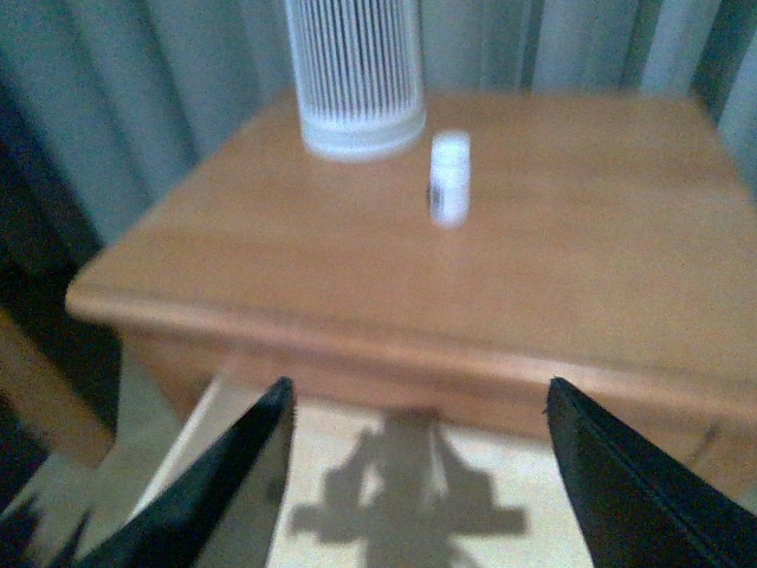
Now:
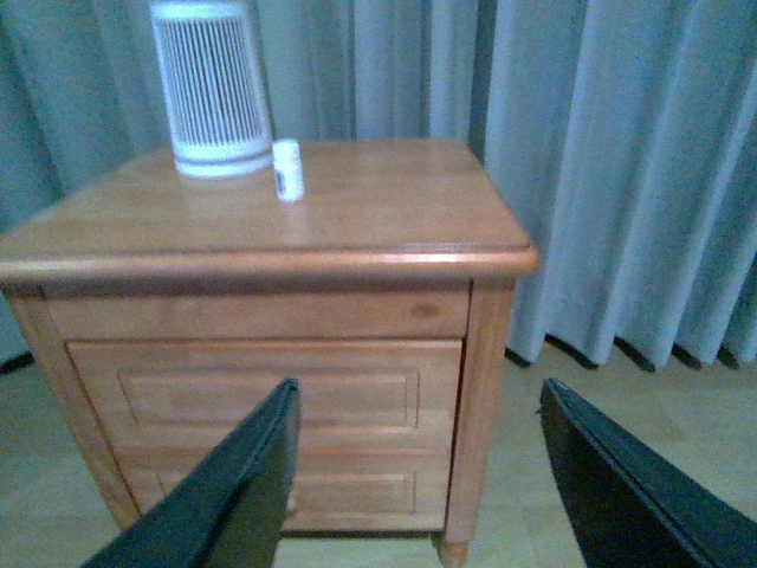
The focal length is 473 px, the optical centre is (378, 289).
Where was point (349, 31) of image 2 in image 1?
out of view
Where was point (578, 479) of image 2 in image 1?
on the gripper
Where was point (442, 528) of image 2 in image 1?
hidden
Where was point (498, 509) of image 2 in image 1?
hidden
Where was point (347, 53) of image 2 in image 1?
out of view
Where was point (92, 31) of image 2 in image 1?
out of view
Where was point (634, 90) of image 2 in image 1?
out of view
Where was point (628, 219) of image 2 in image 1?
out of view
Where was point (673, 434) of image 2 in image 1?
out of view
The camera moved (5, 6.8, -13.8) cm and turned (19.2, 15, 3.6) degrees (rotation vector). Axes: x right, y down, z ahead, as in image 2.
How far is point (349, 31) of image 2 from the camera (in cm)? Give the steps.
In image 1: out of view, so can't triangulate
Depth: about 72.7 cm
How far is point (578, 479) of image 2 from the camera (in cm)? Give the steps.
In image 1: it moves with the camera, so can't triangulate
Depth: about 8.5 cm
